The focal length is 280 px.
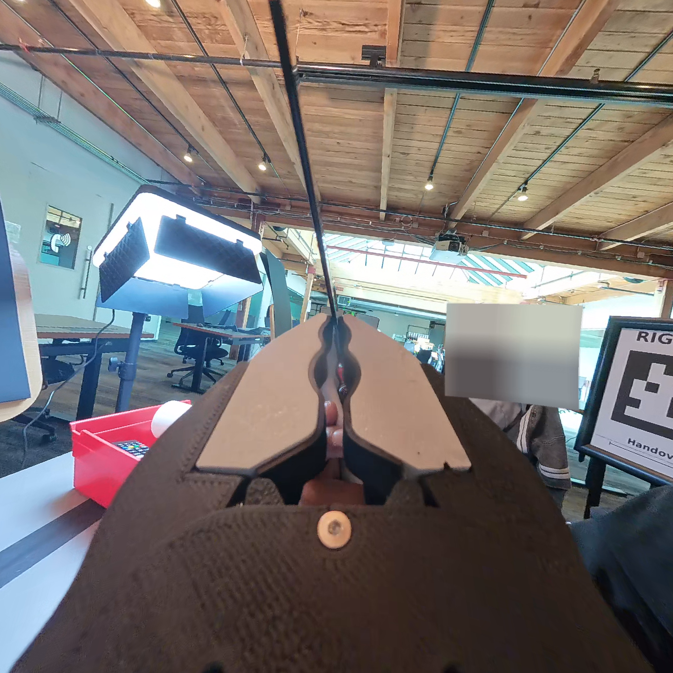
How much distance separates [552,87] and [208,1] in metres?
2.772

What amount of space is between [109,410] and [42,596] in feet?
8.947

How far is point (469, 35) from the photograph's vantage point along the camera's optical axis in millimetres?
2162

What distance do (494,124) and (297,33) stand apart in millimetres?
2089

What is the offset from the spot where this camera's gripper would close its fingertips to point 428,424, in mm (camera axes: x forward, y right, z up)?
(-70, 24, -32)

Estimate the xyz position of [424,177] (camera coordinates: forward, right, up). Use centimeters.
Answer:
(411.2, 128.4, 231.0)

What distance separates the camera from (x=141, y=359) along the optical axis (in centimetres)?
441.5

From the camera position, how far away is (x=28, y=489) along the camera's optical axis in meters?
0.417

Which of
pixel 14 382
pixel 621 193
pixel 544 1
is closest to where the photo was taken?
pixel 14 382

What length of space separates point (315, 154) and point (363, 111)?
3.664 ft

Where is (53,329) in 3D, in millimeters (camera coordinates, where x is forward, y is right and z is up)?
(1493, -1498, 36)

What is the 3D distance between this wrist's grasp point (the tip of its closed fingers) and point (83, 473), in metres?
0.516

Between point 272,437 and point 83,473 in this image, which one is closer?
point 272,437

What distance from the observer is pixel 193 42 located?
8.851 feet

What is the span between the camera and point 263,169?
4500 millimetres

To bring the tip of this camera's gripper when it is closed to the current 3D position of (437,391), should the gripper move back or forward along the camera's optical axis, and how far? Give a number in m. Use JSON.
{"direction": "back", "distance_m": 0.060}

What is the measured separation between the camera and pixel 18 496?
40.1cm

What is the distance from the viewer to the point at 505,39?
214.5 centimetres

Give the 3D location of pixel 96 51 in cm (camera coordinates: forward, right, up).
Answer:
(250.1, -212.2, 252.3)

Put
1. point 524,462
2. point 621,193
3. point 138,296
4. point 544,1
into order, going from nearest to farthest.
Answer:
point 524,462, point 138,296, point 544,1, point 621,193

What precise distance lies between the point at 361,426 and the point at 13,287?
512 millimetres

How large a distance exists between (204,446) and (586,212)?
5768mm

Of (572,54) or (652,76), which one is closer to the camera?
(572,54)

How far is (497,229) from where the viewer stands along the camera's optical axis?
4.823m

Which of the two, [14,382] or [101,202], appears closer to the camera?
[14,382]

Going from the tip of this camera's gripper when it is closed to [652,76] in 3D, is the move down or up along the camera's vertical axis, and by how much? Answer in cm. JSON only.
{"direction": "up", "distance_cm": 201.4}

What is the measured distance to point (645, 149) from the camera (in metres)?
2.700
